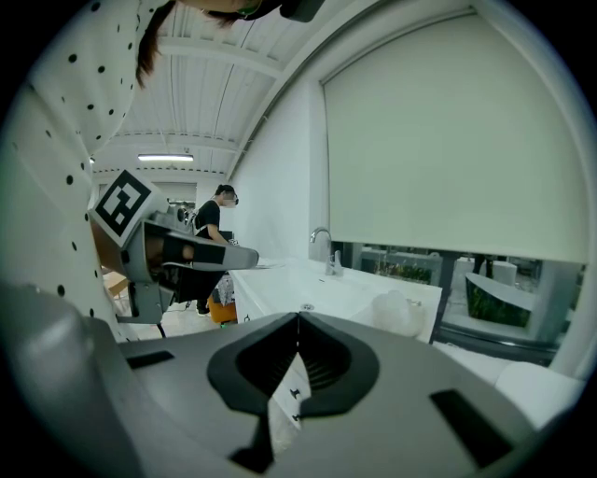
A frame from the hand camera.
nearest to cam (pixel (x=317, y=278)|pixel (x=403, y=322))	pixel (x=403, y=322)
depth reading for pixel (x=292, y=168)	109.8 centimetres
pixel (x=372, y=257) camera distance	134.7 centimetres
sensor-to-pixel (x=201, y=139) distance	197.4 centimetres
depth of pixel (x=365, y=277)	61.0 centimetres
pixel (x=306, y=135) camera distance	93.9 centimetres
